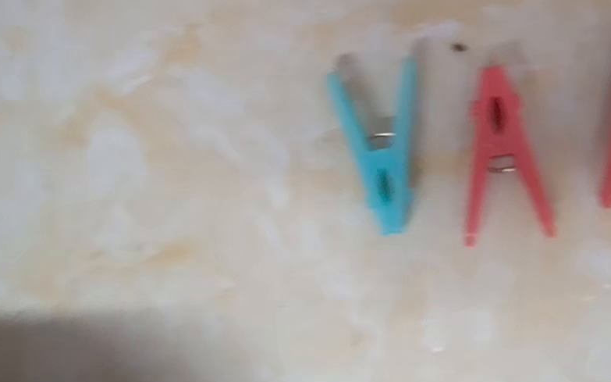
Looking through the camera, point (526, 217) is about 17.2 centimetres away.
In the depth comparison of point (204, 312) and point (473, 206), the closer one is point (473, 206).
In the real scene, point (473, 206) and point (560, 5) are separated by 7.1 centimetres, point to point.
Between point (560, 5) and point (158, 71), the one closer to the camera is point (560, 5).
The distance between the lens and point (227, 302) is 20.6 centimetres.
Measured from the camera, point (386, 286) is 18.8 centimetres away.
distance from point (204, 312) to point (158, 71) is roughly 8.7 centimetres
